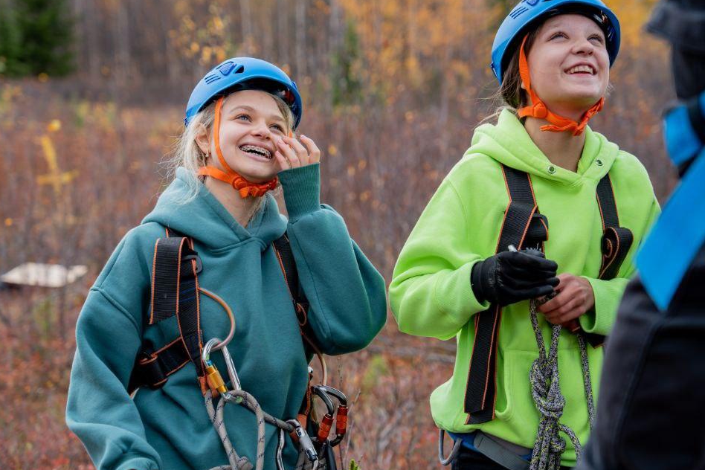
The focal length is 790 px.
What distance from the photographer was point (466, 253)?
2.35 m

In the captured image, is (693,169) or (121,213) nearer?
(693,169)

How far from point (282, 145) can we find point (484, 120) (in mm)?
690

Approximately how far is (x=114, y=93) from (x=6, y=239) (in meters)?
10.7

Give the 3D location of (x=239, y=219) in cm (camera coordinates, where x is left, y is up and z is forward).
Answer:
(36, 5, 248)

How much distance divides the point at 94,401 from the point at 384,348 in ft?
13.5

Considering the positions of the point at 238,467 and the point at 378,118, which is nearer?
the point at 238,467

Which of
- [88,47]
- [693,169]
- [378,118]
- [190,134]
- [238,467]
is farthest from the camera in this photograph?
[88,47]

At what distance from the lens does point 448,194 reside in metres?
2.37

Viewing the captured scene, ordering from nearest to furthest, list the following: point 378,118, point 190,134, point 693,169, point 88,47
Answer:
point 693,169 → point 190,134 → point 378,118 → point 88,47

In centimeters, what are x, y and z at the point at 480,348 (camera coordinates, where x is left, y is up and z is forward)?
(-36, -32, 228)

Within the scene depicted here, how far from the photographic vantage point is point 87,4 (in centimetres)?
5114

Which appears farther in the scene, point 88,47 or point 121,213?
point 88,47

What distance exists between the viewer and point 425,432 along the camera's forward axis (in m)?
4.87

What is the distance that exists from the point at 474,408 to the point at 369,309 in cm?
46

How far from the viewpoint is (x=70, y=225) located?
802cm

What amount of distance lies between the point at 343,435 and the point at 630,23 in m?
33.9

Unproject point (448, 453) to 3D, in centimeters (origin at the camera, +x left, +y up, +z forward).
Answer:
(-31, -70, 257)

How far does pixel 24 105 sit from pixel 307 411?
15.6 m

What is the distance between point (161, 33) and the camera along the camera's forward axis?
50.2 meters

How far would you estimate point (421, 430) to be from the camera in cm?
476

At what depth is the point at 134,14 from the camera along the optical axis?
169ft

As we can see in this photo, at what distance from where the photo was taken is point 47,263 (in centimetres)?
761
